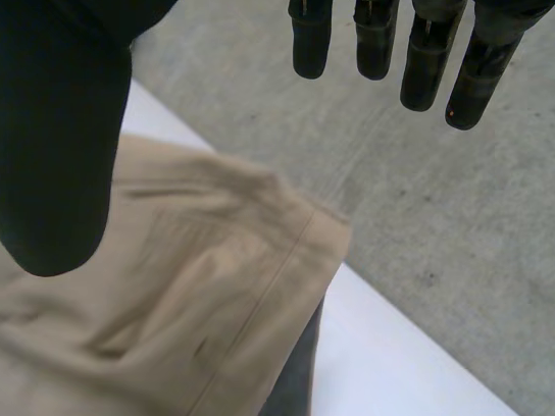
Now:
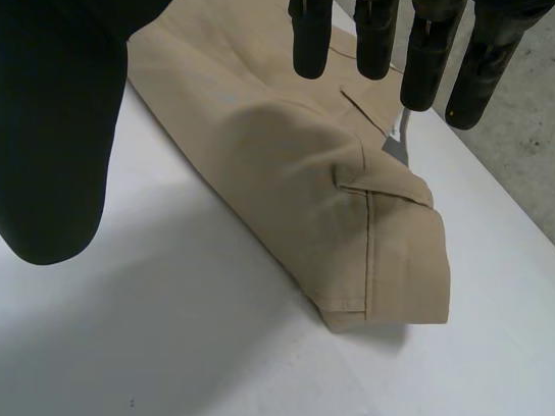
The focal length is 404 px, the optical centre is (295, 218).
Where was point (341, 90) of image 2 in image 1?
[191, 317]
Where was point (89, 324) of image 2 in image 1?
out of view
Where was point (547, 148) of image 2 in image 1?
[441, 278]
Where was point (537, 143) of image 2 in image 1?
[431, 274]
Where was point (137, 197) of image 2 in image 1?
out of view
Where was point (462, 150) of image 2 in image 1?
[364, 290]
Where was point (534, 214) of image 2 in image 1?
[446, 345]
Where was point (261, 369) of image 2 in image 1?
out of view
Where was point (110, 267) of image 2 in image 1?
out of view
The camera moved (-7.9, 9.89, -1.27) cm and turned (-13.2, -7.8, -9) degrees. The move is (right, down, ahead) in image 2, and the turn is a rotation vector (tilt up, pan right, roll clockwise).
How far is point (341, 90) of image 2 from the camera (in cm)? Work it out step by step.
Same point in image 1: (191, 317)
Lens distortion: small
With the camera's turn undone = (191, 317) rotated by (13.2, 7.8, 9) degrees = (244, 209)
Parallax in y = 209 - 90 = 119 px
Pixels from centre = 209 - 218 = -9 px
Depth = (focal length · move down - pixels from centre · move ahead) / parallax = (404 · 9.89 - (-9) · (-1.27)) / 119 = (3995.56 - 11.43) / 119 = 3984.13 / 119 = 33.5 cm
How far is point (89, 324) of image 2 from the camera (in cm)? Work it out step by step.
Same point in image 1: out of view, so can't triangulate
Depth ≈ 14.7 cm
